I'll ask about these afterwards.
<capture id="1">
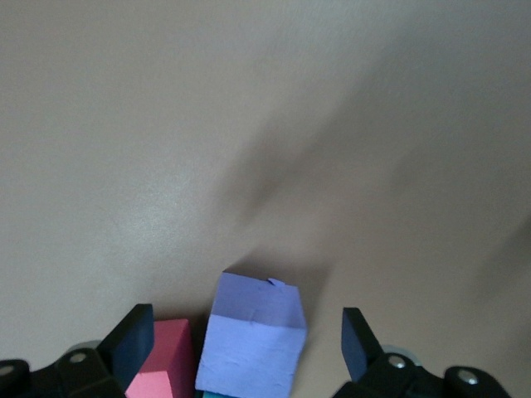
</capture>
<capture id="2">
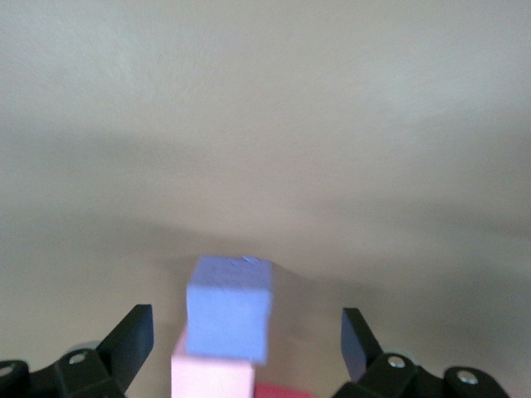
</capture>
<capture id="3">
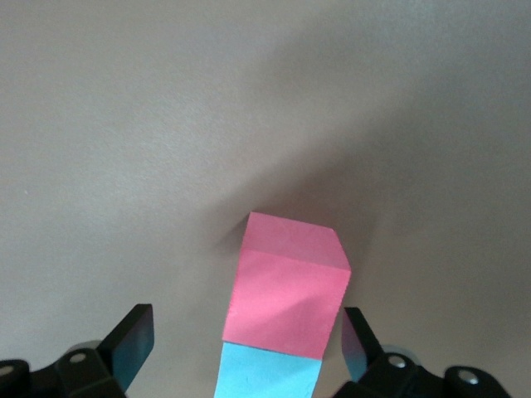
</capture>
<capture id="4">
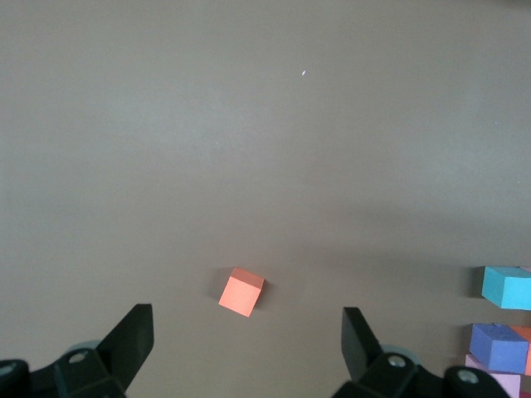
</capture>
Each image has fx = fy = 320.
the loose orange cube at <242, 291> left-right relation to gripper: left
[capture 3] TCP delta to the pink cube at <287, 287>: right: 2 cm; up: 2 cm; forward: 1 cm
